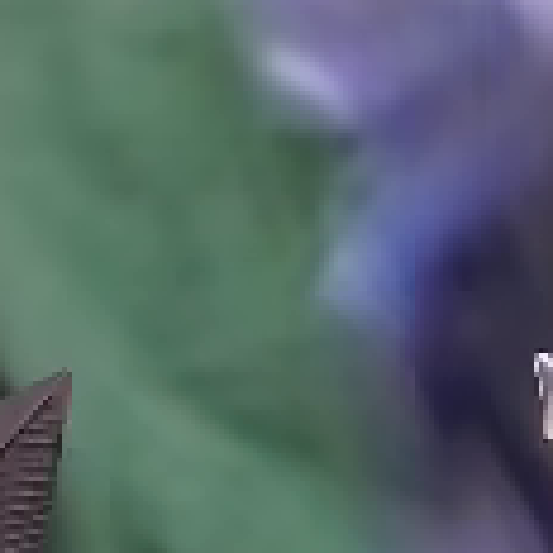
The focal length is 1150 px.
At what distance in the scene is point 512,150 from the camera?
0.559 m

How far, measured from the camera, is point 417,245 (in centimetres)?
53.0

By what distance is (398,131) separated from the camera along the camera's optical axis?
1.760ft

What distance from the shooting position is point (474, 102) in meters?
0.555

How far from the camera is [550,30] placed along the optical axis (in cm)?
57.9

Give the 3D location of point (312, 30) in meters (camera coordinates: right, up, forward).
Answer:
(0.017, 0.114, 0.528)

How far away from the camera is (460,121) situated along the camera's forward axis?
0.550 meters

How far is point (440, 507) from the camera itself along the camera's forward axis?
51.0 cm

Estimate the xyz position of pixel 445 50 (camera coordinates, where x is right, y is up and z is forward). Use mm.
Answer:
(83, 111, 554)

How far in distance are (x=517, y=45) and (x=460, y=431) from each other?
0.197 metres

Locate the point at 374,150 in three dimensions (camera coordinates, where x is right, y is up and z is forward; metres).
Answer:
(0.045, 0.059, 0.529)

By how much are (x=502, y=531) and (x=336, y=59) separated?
0.753 feet

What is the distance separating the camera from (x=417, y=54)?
21.53 inches

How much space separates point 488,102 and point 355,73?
0.239ft

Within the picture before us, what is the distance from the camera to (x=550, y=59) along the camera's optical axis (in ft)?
1.891

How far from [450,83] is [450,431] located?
167mm

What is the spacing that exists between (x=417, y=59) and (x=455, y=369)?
149mm
